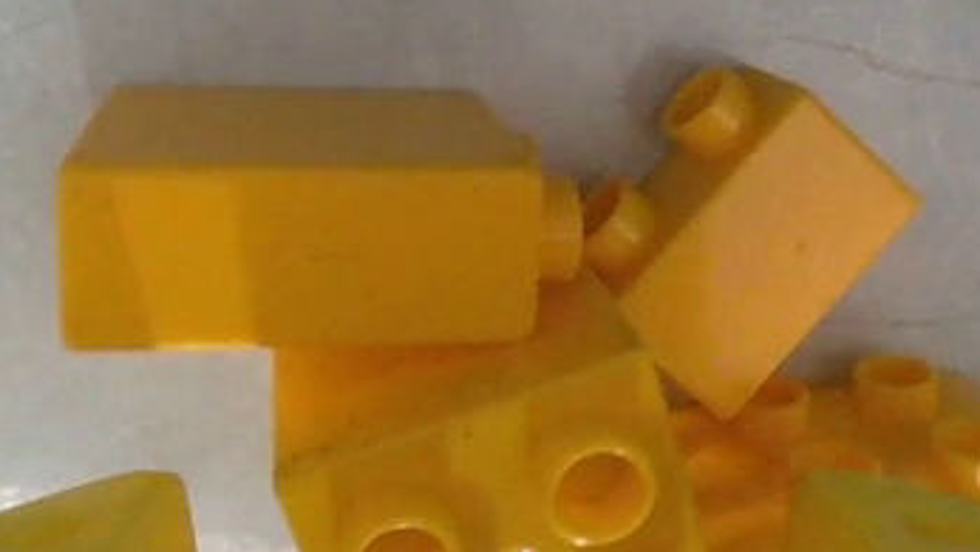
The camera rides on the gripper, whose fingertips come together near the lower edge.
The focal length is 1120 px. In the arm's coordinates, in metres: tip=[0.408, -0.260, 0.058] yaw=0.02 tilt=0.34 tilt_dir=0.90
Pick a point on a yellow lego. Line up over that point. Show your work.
Yellow lego: at (233, 219)
Spot straight below the gripper: (488, 531)
Gap right in the picture ~ -0.018 m
Gap up in the picture ~ 0.027 m
Picture right, in the arm's axes = (cos(yaw), sin(yaw)) = (cos(0.02), sin(0.02)) = (1.000, 0.020)
Picture up, in the arm's axes = (-sin(yaw), cos(yaw)) = (-0.020, 1.000)
Move = gap right * picture right + gap up * picture up = -0.018 * (1.000, 0.020) + 0.027 * (-0.020, 1.000) = (-0.019, 0.027) m
Goal = tip + move = (0.408, -0.260) + (-0.019, 0.027) = (0.389, -0.233) m
Distance to move = sqrt((-0.019)**2 + 0.027**2) = 0.033 m
Lined up before moving (within 0.02 m)? 0.033 >= 0.02, so no
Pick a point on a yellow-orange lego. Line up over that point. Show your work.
Yellow-orange lego: at (485, 502)
Spot straight below the gripper: (488, 531)
Gap right in the picture ~ -0.001 m
Gap up in the picture ~ 0.004 m
Picture right, in the arm's axes = (cos(yaw), sin(yaw)) = (cos(0.02), sin(0.02)) = (1.000, 0.020)
Picture up, in the arm's axes = (-sin(yaw), cos(yaw)) = (-0.020, 1.000)
Move = gap right * picture right + gap up * picture up = -0.001 * (1.000, 0.020) + 0.004 * (-0.020, 1.000) = (-0.001, 0.004) m
Goal = tip + move = (0.408, -0.260) + (-0.001, 0.004) = (0.407, -0.256) m
Distance to move = sqrt((-0.001)**2 + 0.004**2) = 0.004 m
Lined up before moving (within 0.02 m)? 0.004 < 0.02, so yes
